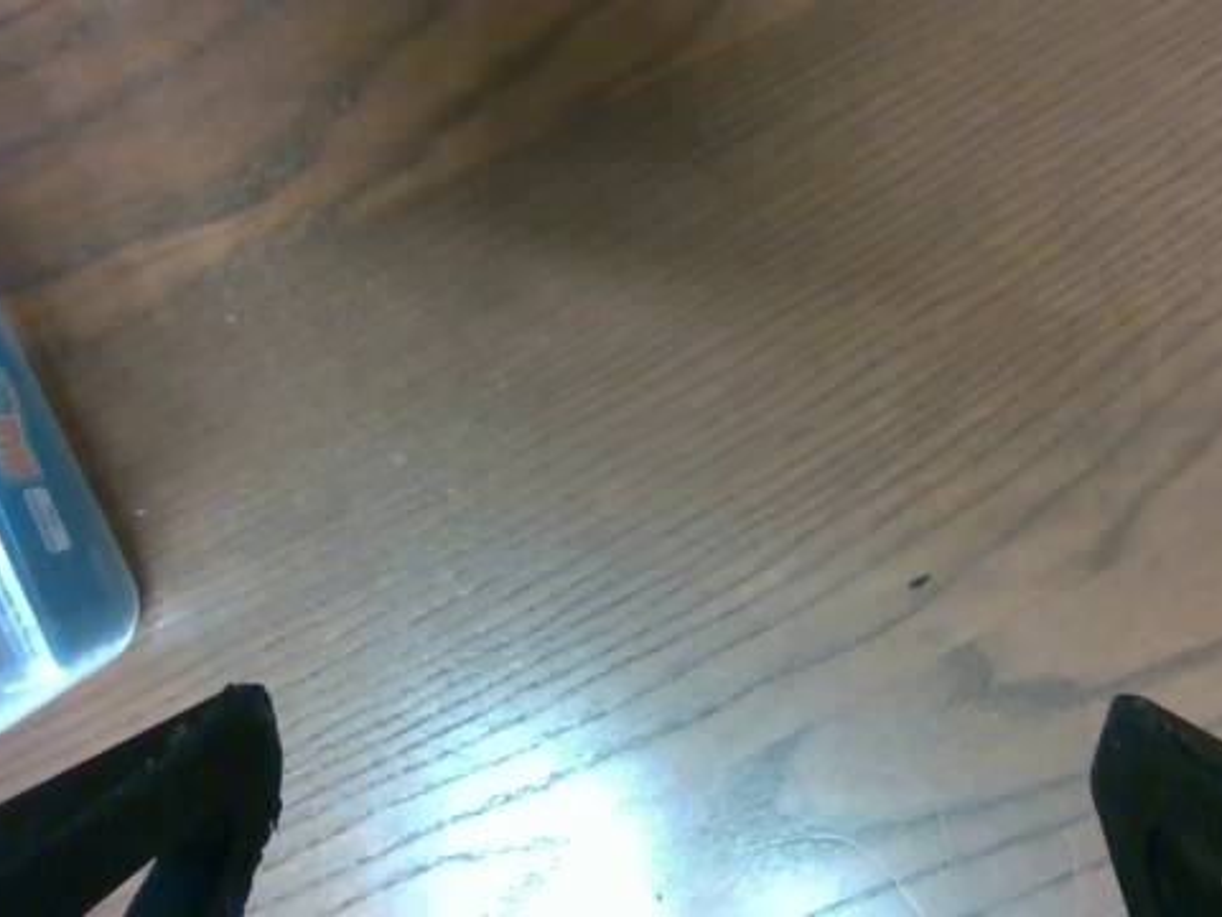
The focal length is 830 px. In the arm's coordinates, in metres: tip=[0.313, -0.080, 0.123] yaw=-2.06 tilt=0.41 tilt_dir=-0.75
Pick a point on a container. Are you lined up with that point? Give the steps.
Container: pixel (6, 582)
Spot straight below the gripper: (634, 566)
Offset right in the picture: about -0.142 m
Offset up in the picture: about 0.004 m
Picture right, in the arm's axes = (cos(yaw), sin(yaw)) = (cos(-2.06), sin(-2.06)) = (-0.470, -0.883)
Picture up, in the arm's axes = (-sin(yaw), cos(yaw)) = (0.883, -0.470)
Move = offset right * picture right + offset up * picture up = -0.142 * (-0.470, -0.883) + 0.004 * (0.883, -0.470) = (0.070, 0.124) m
Goal = tip + move = (0.313, -0.080) + (0.070, 0.124) = (0.383, 0.044) m
Distance to move = sqrt(0.070^2 + 0.124^2) = 0.142 m
Lined up (within 0.02 m)? 0.142 >= 0.02, so no
